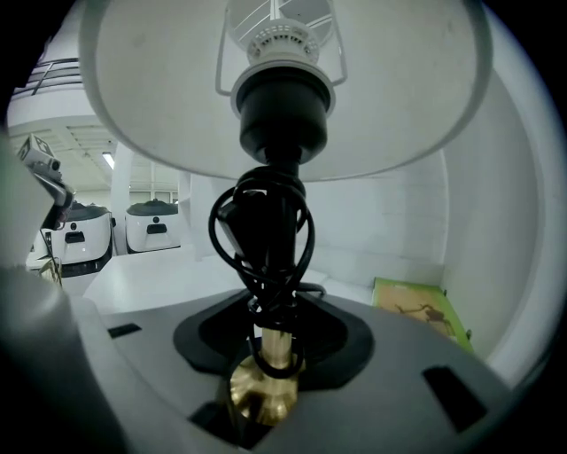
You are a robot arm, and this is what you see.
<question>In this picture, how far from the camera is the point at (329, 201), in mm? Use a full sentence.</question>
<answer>The z-distance from the camera to the point at (329, 201) is 363 millimetres.</answer>
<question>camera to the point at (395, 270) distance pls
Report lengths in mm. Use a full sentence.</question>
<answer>The distance between the lens and the point at (395, 270) is 250 millimetres.</answer>
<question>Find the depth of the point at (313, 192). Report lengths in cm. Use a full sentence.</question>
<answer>The range from the camera to the point at (313, 192) is 39.1 centimetres.</answer>
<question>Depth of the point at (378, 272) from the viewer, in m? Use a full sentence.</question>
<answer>In this image, the depth of the point at (378, 272) is roughly 0.274 metres.</answer>
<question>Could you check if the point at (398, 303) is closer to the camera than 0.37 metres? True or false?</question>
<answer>True</answer>
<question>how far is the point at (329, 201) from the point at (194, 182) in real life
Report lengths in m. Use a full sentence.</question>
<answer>The straight-line distance between the point at (194, 182) and the point at (329, 201) is 0.463 metres.</answer>
